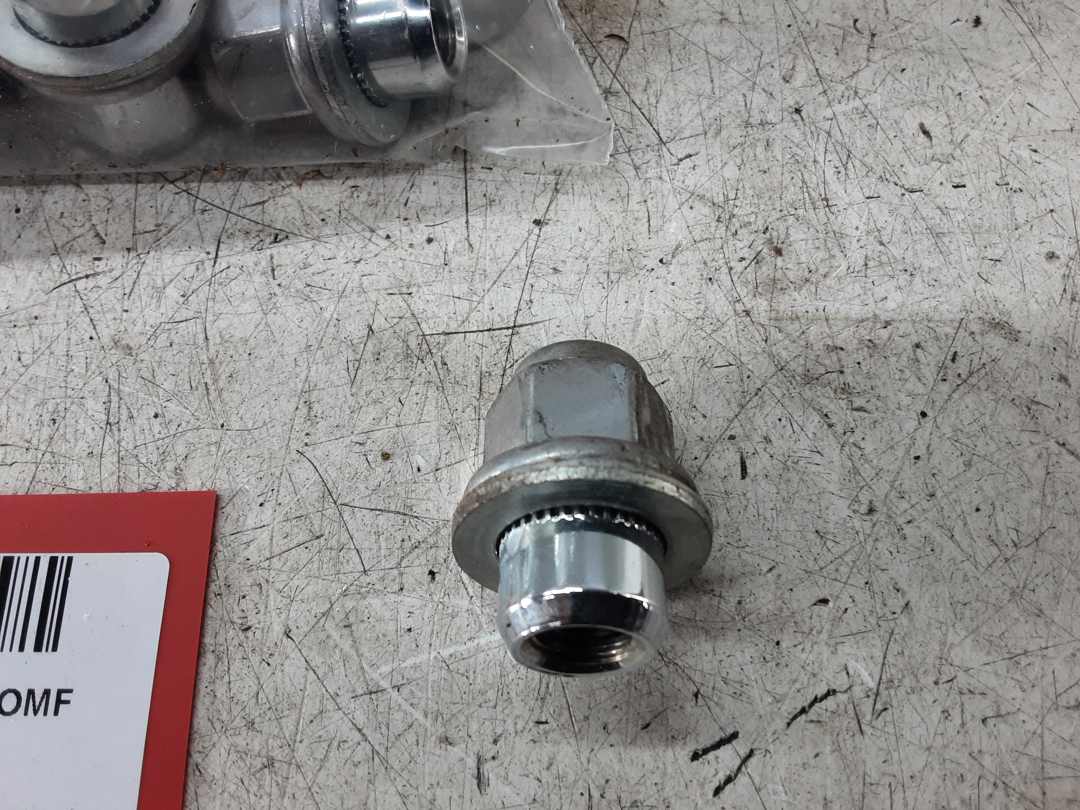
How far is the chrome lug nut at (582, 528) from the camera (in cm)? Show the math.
Edges: (582, 339), (582, 675)
Actual span ≈ 4.1 cm
Span in pixels = 675 - 339 = 336 px
Focal length ≈ 840 px
Distance = focal length · actual span / span in pixels = 840 · 4.1 / 336 = 10.2 cm
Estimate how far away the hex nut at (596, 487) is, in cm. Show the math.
Edges: (581, 340), (581, 675)
Actual span ≈ 4.1 cm
Span in pixels = 675 - 340 = 335 px
Distance = focal length · actual span / span in pixels = 840 · 4.1 / 335 = 10.3 cm
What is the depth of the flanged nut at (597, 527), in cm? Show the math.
Edges: (582, 340), (582, 674)
Actual span ≈ 4.1 cm
Span in pixels = 674 - 340 = 334 px
Distance = focal length · actual span / span in pixels = 840 · 4.1 / 334 = 10.3 cm
